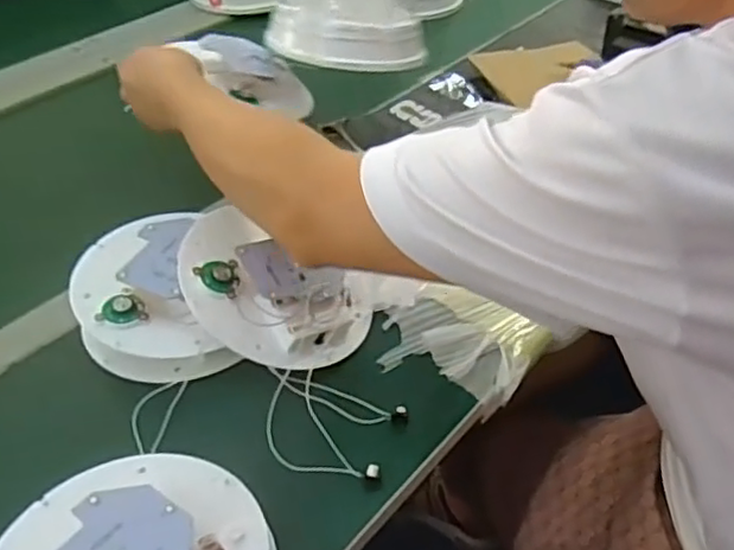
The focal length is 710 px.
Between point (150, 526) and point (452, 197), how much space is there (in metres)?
0.245

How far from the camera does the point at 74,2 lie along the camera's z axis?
114.7 centimetres

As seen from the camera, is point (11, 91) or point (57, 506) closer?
point (57, 506)

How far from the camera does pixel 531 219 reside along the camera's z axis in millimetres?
370

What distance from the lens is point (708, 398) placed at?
1.402 feet

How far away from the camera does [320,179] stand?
0.446 metres

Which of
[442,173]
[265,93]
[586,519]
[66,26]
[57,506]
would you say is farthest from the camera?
[66,26]

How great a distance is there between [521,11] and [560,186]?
1.036 m

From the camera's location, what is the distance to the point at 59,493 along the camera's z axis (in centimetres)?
45.6

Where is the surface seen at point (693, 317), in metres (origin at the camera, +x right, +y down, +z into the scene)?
(0.169, 0.022, 0.344)

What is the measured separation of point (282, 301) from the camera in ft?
1.774

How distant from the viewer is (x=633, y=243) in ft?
1.117

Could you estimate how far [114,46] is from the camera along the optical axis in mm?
965

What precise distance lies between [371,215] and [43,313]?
0.316m

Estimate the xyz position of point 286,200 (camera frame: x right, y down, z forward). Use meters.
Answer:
(-0.047, -0.046, 0.461)

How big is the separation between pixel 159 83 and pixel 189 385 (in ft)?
0.810

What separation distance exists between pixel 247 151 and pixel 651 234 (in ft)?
0.895

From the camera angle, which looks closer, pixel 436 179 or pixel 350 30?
pixel 436 179

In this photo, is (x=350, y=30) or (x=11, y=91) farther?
(x=11, y=91)

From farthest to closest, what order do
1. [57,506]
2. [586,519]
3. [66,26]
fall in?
[66,26], [586,519], [57,506]

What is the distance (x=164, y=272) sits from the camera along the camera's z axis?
553 millimetres

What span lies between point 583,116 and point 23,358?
1.499 feet

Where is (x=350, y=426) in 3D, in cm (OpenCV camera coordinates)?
(-0.9, 10.8, 51.3)
